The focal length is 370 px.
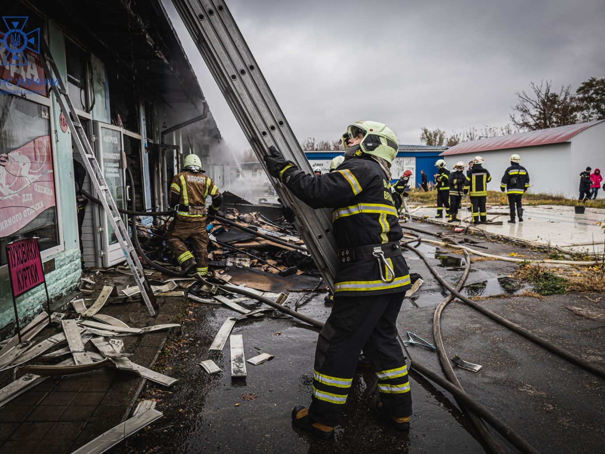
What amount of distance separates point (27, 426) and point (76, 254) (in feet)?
10.3

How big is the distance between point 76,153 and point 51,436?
503 cm

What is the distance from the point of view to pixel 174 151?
11.9m

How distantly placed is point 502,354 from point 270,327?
229 cm

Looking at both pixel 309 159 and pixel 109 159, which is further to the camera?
pixel 309 159

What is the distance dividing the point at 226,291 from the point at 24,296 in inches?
91.5

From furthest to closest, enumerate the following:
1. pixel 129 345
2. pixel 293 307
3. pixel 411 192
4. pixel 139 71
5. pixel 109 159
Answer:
pixel 411 192 → pixel 139 71 → pixel 109 159 → pixel 293 307 → pixel 129 345

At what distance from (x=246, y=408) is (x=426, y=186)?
97.6ft

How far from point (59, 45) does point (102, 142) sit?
1.52 m

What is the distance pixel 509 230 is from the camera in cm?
1073

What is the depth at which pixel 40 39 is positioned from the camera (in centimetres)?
417

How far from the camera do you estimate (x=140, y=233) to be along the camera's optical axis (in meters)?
7.43

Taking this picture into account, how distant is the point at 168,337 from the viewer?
3.57 meters

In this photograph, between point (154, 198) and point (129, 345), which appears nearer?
point (129, 345)

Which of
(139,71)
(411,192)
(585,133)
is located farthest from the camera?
(411,192)

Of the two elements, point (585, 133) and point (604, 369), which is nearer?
point (604, 369)

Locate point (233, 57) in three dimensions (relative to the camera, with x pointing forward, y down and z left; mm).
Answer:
(2356, -1092, 444)

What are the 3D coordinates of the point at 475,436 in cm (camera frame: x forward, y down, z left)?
(230, 130, -107)

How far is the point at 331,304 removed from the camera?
16.2ft

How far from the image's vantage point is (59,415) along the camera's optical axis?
2.29 meters

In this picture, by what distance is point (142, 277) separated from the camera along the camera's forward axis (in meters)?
4.17

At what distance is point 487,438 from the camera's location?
2.18 meters

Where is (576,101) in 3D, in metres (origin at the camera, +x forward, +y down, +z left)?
(34.88, -11.73, -25.59)
